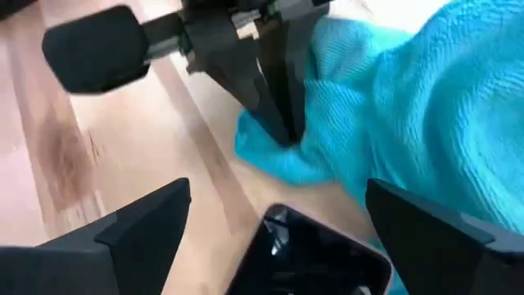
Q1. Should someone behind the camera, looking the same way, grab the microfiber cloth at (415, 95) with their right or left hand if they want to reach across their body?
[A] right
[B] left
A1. B

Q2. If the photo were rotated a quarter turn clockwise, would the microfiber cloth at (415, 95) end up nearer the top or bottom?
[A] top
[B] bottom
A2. B

